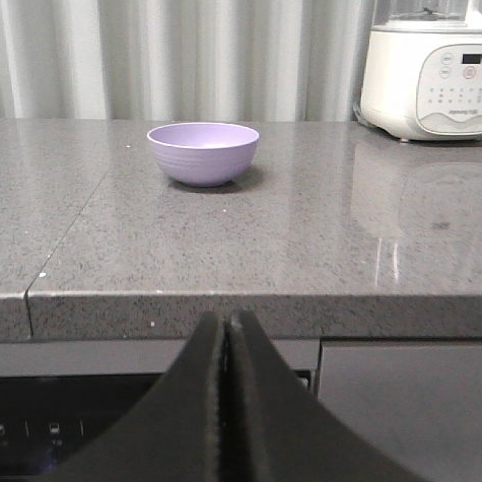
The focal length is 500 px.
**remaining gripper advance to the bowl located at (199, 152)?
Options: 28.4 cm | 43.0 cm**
43.0 cm

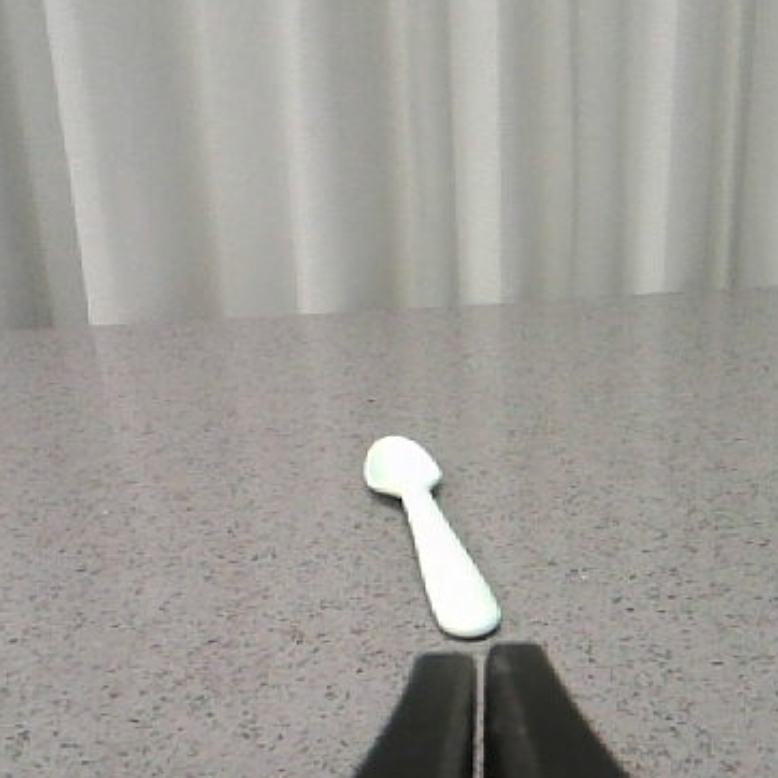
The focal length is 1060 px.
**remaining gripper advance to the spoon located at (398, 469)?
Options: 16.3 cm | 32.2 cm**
32.2 cm

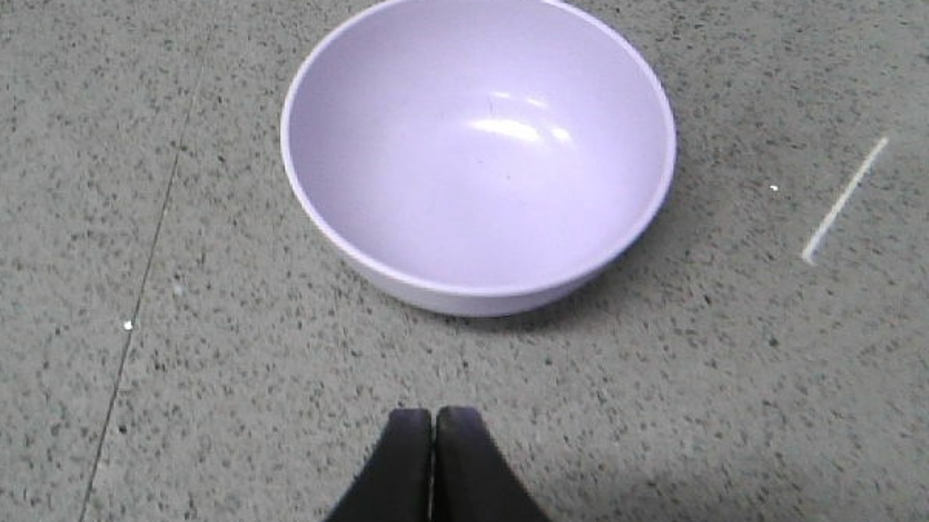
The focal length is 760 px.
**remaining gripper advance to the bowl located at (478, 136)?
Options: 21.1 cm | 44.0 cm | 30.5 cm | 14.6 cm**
21.1 cm

